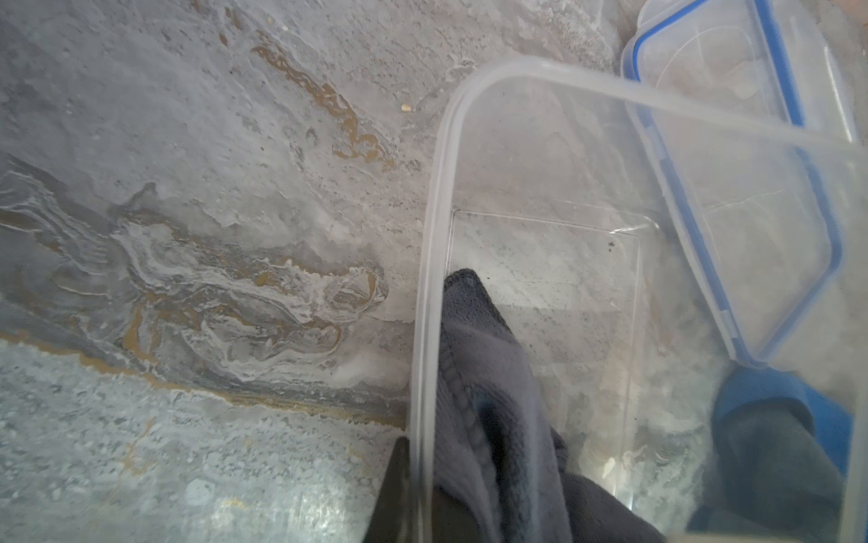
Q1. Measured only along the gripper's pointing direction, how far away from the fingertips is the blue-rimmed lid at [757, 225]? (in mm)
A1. 159

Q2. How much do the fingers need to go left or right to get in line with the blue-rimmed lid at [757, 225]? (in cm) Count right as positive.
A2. 25.1

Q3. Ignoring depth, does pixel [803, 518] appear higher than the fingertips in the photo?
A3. no

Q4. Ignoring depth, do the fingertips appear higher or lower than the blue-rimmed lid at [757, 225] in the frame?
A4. lower

